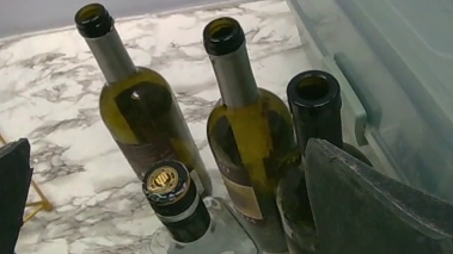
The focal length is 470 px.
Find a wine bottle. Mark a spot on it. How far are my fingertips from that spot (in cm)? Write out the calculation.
Where the fingertips would meet: pixel (165, 152), depth ≈ 14.9 cm
Wine bottle: pixel (145, 122), depth ≈ 43.4 cm
Ahead = object depth - fingertip depth = 43.4 - 14.9 = 28.5 cm
Right of the fingertips ≈ -3.0 cm
Down from the fingertips ≈ 1.0 cm
Distance = sqrt(ahead^2 + right^2 + down^2) = sqrt(28.5^2 + (-3.0)^2 + 1.0^2) = 28.7 cm
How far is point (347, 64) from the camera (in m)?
0.468
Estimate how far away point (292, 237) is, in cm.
35.2
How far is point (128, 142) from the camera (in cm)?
45.0
